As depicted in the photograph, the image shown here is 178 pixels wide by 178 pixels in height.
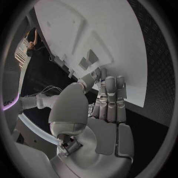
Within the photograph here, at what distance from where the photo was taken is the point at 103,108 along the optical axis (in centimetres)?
8.6

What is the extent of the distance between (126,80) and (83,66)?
99 millimetres

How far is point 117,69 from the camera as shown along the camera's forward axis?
8.8cm

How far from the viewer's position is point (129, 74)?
77mm

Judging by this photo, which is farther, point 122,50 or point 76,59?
point 76,59

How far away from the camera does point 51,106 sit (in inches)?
13.53

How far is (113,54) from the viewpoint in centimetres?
6.8

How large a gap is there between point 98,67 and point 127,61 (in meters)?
0.062

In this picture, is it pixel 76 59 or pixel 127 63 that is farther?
pixel 76 59

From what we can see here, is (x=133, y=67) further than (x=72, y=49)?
No

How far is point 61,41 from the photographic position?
9.9 centimetres

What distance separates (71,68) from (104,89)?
0.193 metres

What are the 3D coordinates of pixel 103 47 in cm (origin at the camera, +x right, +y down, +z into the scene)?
(1.9, -4.9, 6.3)

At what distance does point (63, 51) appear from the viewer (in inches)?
5.56

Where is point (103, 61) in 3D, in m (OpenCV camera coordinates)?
(0.023, -0.041, 0.084)

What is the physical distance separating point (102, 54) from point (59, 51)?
17.7 centimetres

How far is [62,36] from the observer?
0.262ft
